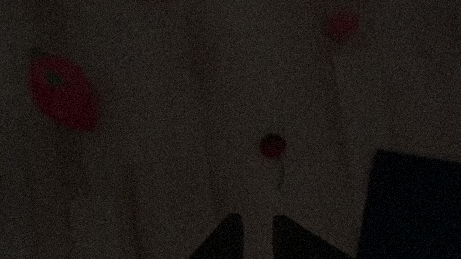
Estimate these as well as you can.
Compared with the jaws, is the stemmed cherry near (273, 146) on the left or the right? Right, I think.
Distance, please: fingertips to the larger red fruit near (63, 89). Roughly 9.2 inches.
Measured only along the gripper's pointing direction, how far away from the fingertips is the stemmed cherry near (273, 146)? Around 8.2 inches forward.
